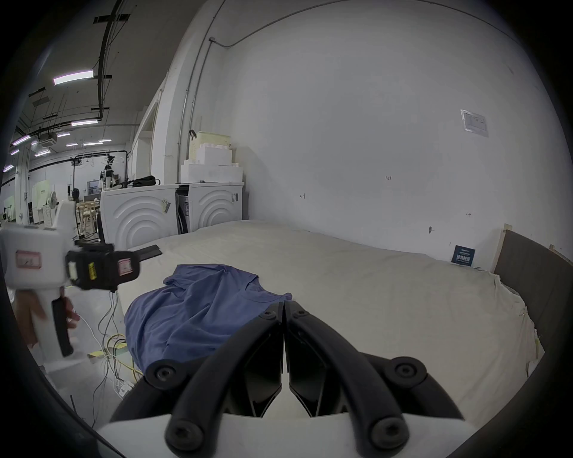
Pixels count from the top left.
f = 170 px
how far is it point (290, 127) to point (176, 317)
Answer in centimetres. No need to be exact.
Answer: 149 cm
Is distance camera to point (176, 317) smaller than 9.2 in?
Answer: nope
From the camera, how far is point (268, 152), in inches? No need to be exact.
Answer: 58 in
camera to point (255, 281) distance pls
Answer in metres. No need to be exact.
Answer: 0.57 m
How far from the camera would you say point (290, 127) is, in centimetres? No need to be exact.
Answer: 128 cm
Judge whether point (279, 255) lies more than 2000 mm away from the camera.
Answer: nope
